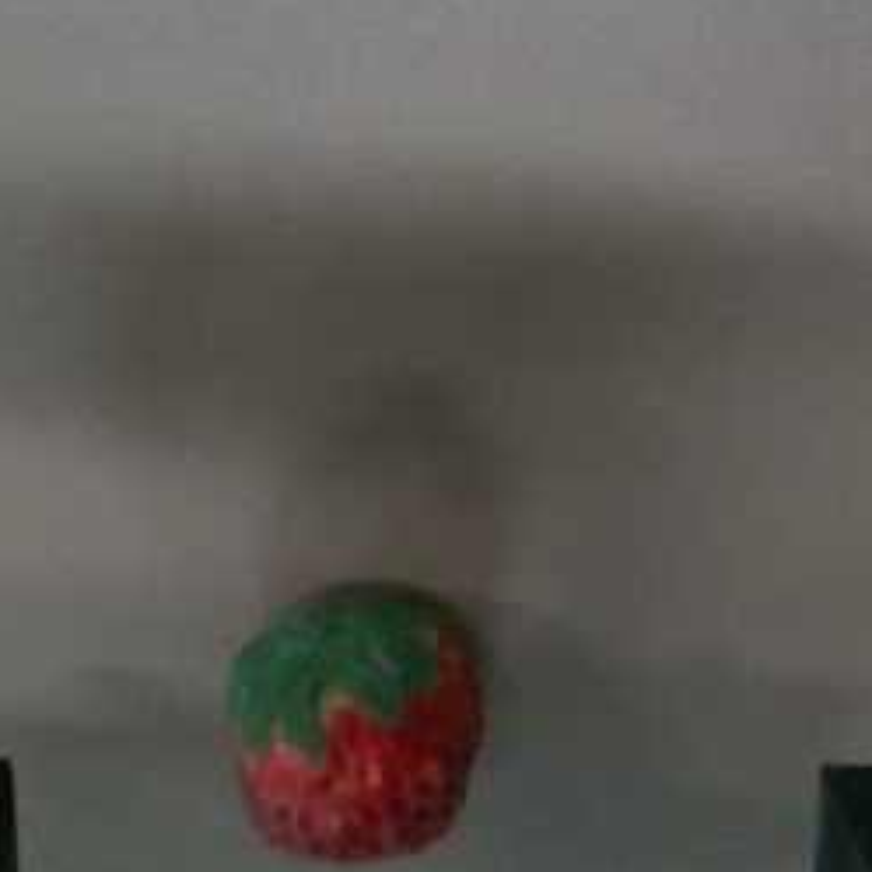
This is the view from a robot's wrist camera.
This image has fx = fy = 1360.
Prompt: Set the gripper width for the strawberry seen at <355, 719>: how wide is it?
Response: 30 mm

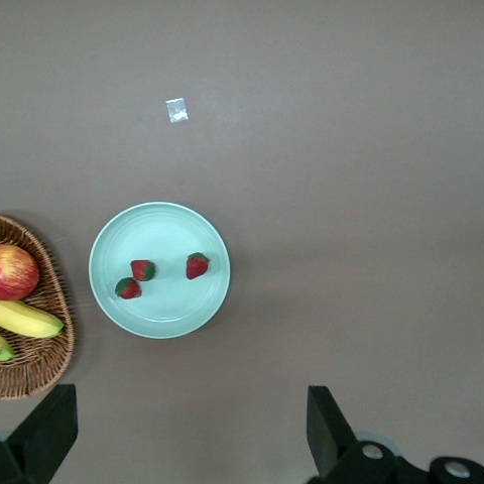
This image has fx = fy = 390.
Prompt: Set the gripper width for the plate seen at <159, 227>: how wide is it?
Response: 199 mm

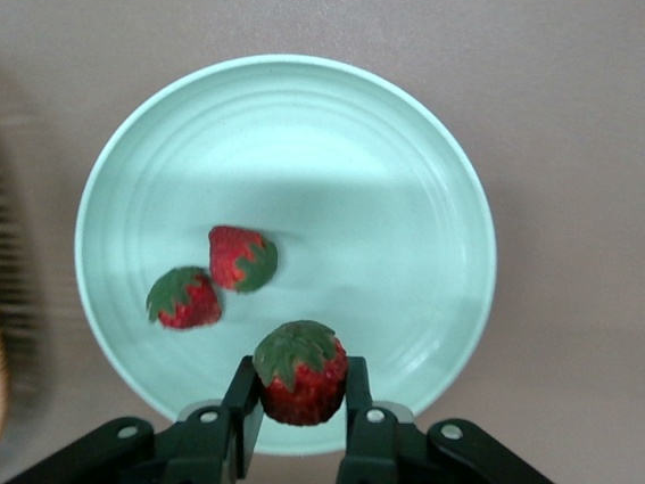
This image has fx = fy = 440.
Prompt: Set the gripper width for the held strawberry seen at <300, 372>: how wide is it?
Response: 29 mm

